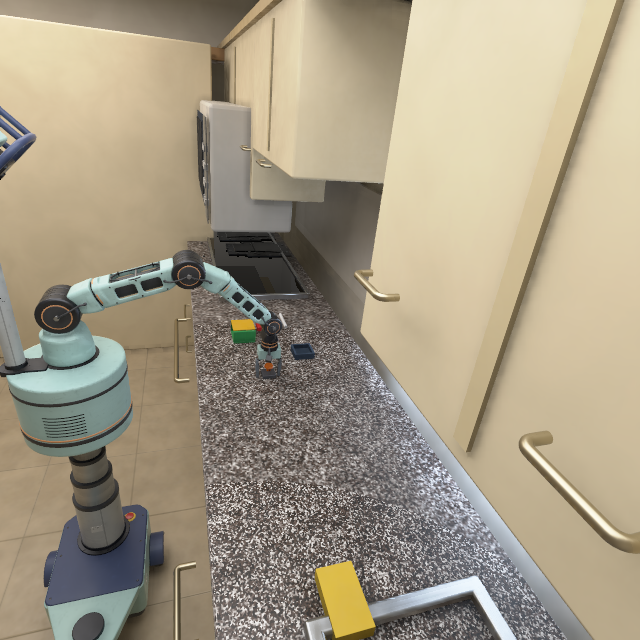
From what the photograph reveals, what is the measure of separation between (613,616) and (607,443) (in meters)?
0.152

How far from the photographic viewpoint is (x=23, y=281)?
3.001 m

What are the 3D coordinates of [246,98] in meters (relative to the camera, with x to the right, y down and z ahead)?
(-0.380, -1.145, 2.194)

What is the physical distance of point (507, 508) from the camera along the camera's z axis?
492 mm

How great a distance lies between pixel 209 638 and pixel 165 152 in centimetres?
275.5

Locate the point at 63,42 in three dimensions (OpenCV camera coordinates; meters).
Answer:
(-1.496, -1.618, 2.476)

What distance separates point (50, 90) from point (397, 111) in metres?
2.763

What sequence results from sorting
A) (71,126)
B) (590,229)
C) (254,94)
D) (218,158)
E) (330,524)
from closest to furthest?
(590,229) < (330,524) < (254,94) < (218,158) < (71,126)

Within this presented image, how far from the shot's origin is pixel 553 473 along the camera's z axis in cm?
32.9

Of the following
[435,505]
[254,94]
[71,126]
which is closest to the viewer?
[435,505]

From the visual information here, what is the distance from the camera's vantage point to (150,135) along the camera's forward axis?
9.236 ft

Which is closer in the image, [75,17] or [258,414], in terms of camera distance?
[258,414]

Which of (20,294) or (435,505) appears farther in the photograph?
(20,294)

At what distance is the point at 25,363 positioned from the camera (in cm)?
132.9

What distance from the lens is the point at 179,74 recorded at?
2.707m

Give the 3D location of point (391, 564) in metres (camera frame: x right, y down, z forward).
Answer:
(0.179, 0.611, 1.060)

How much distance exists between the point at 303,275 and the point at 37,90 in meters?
1.933

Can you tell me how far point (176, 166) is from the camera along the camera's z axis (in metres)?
2.944

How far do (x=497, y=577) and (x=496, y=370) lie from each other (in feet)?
2.765

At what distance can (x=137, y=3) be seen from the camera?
10.432 feet

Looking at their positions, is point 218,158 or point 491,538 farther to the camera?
point 218,158

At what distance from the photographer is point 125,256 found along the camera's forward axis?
10.240 ft

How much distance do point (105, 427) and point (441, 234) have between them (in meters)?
1.278
